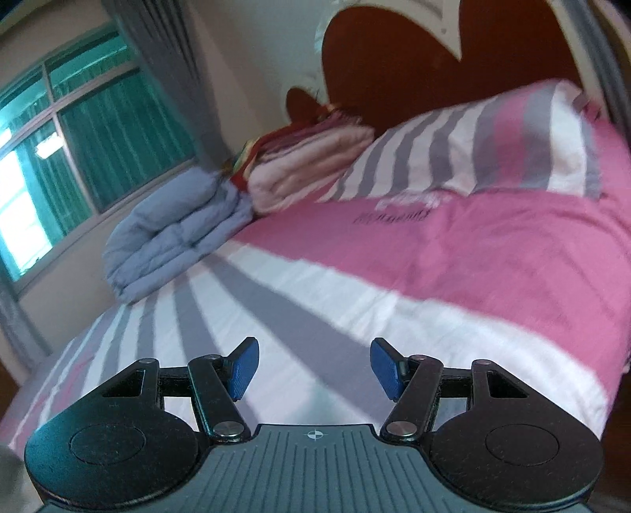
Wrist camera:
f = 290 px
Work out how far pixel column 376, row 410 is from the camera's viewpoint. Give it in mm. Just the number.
163
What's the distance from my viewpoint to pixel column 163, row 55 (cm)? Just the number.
128.3
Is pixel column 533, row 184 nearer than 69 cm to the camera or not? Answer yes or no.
Yes.
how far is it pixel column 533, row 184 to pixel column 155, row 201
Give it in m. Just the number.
0.935
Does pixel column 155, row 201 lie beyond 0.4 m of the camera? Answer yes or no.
Yes.
